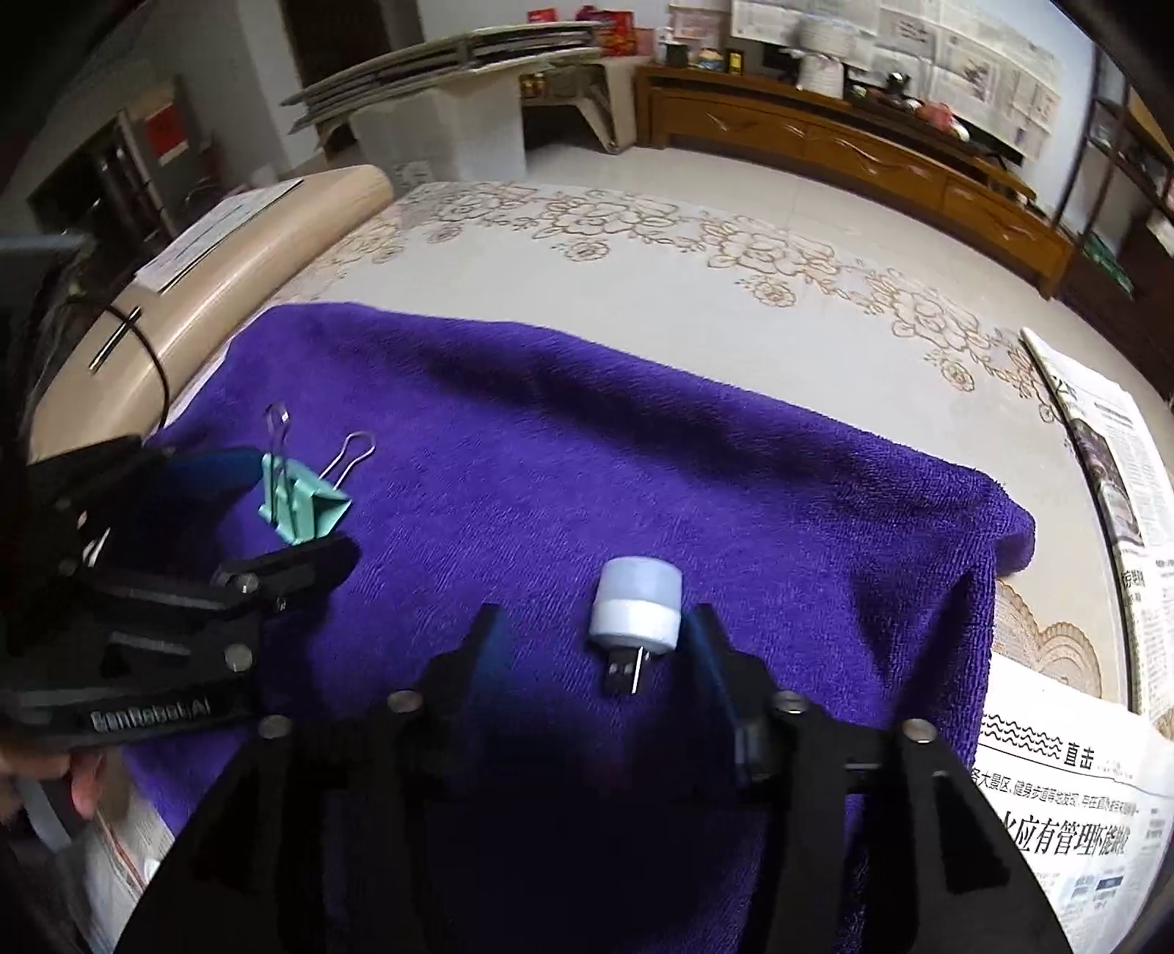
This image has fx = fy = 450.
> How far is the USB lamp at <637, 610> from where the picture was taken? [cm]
11
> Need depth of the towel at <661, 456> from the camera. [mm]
146
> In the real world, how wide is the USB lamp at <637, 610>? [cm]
2
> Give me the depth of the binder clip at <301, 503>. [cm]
13
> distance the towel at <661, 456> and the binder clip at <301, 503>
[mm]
126
